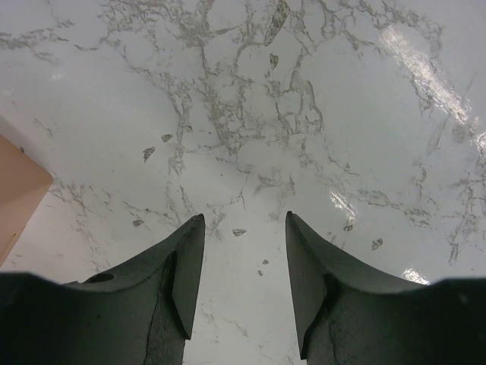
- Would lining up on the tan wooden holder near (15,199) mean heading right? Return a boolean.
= false
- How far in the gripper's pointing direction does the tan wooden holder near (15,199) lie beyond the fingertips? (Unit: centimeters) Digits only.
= 4.7
